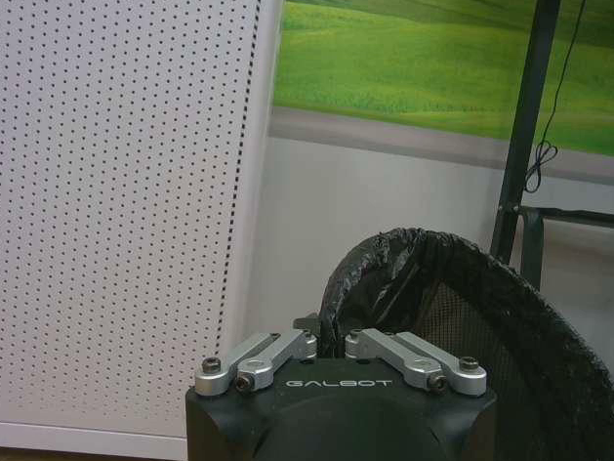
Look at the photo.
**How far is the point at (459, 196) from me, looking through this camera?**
About 114 cm.

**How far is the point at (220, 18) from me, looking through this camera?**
About 60 cm.

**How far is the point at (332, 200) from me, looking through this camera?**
About 112 cm.

